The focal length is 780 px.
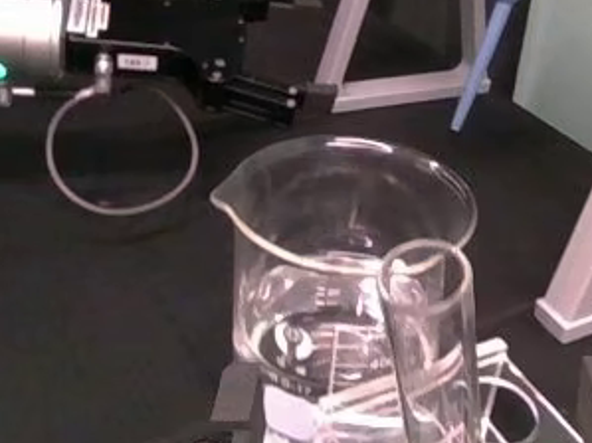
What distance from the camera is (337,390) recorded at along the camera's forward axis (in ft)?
0.94

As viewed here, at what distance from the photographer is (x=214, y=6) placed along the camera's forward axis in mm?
450

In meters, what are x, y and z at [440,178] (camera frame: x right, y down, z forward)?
(0.059, -0.017, 0.312)

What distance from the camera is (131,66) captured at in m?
0.43

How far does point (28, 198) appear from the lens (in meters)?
0.49

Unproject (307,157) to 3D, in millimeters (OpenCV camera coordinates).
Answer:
(5, -27, 327)

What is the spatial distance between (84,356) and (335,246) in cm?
13.2

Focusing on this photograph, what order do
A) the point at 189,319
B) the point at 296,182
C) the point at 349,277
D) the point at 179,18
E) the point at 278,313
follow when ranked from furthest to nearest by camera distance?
the point at 179,18
the point at 189,319
the point at 296,182
the point at 278,313
the point at 349,277

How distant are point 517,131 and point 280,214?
1.105 feet

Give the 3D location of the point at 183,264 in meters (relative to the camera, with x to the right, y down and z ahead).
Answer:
(-0.062, 0.023, 0.446)

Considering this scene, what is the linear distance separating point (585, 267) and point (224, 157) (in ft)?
0.84

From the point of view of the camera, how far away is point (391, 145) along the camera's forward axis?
32.9cm

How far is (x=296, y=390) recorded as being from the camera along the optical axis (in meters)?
0.29

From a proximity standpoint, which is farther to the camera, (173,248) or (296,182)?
(173,248)

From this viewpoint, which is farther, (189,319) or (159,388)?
(189,319)

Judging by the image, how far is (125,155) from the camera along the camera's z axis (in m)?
0.53

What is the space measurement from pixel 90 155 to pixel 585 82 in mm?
654

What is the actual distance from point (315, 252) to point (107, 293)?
12.7 cm

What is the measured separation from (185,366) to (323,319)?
0.13 meters

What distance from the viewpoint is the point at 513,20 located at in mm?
952

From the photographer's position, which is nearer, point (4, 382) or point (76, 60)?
point (4, 382)

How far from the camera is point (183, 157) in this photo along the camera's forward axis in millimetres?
536

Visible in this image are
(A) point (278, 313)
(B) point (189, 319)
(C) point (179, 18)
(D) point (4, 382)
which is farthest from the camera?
(C) point (179, 18)
